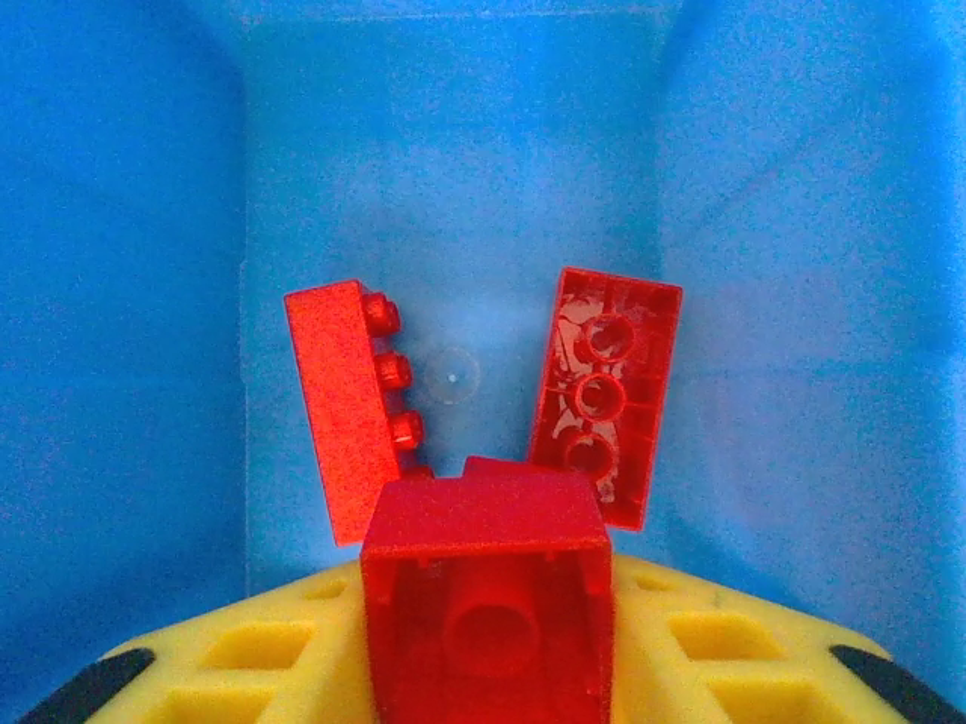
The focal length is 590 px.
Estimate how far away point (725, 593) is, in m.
0.075
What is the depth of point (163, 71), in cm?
13.5
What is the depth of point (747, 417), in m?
0.123
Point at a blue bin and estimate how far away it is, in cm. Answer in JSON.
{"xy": [209, 157], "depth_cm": 15.7}
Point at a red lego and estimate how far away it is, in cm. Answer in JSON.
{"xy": [488, 566], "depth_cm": 7.8}
